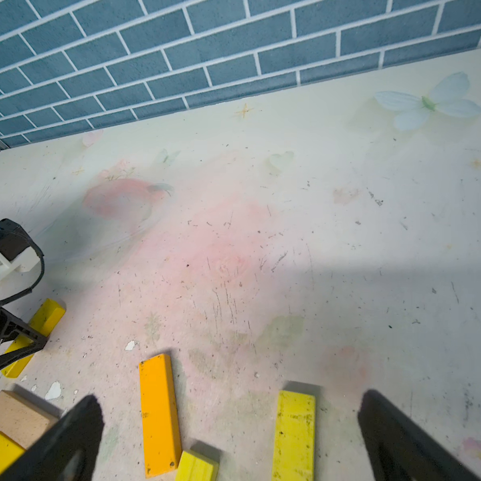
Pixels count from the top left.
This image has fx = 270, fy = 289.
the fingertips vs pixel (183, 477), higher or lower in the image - Higher.
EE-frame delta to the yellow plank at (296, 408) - Right 2.3in, then down 4.5in, then forward 3.1in.
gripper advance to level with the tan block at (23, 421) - 4.5in.
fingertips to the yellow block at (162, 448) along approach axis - 2.9in.
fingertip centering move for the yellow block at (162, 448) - Left 2.1in, then down 6.3in.
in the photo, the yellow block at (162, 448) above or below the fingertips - Below.
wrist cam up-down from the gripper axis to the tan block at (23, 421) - Down 7.6in.
